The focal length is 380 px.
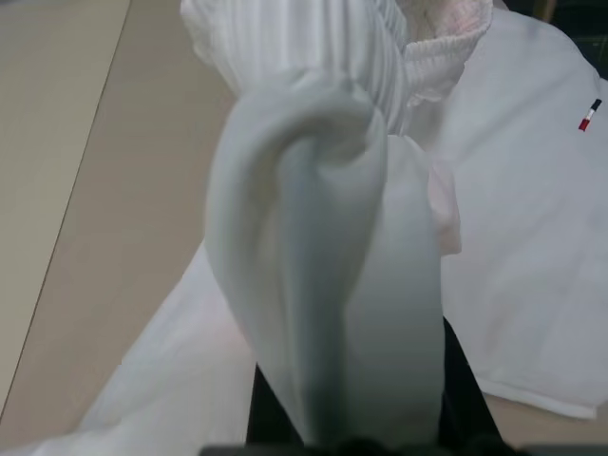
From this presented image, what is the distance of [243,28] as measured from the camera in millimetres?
72

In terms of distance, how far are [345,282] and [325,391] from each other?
0.020 m

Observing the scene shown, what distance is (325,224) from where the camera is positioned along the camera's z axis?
0.211ft

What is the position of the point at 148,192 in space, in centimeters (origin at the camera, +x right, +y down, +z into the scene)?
(-11.8, -2.8, 28.7)

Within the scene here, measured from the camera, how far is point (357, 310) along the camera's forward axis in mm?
67

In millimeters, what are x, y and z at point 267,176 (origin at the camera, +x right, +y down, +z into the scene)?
(-6, -9, 65)

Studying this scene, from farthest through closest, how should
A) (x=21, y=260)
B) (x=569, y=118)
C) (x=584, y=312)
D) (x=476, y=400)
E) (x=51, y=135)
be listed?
1. (x=51, y=135)
2. (x=21, y=260)
3. (x=569, y=118)
4. (x=584, y=312)
5. (x=476, y=400)

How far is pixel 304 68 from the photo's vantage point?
0.067 m

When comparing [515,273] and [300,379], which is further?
[515,273]

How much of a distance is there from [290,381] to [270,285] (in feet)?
0.059

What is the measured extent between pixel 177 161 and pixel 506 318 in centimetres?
24.9

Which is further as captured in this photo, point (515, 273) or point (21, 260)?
point (21, 260)

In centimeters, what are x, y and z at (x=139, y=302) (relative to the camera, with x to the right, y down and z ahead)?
(-10.4, 4.7, 23.7)

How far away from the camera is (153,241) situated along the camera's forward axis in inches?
10.17

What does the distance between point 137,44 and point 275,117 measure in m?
0.455

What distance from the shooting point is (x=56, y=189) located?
0.325 m

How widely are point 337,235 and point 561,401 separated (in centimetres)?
15.4

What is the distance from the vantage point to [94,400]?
0.212 meters

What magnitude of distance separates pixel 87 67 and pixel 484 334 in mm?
484

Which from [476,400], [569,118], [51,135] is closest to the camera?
[476,400]

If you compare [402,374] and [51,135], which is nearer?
[402,374]

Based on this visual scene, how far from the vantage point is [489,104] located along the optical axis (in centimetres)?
23.6

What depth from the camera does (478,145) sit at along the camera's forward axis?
0.739ft
